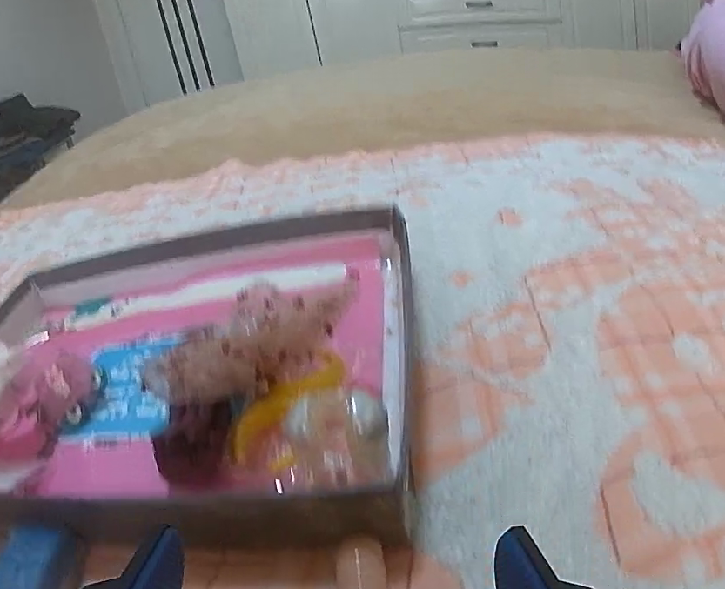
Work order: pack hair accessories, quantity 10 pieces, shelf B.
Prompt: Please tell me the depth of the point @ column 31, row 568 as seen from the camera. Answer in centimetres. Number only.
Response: 15.9

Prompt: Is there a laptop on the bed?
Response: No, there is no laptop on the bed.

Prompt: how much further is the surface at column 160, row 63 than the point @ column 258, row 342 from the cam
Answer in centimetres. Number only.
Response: 279.1

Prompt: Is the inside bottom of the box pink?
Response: Yes, mostly pink

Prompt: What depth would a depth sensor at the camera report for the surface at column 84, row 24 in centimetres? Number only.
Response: 271.1

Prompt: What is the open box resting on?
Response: A patterned bed cover

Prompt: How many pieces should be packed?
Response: The work order says to pack 10 pieces.

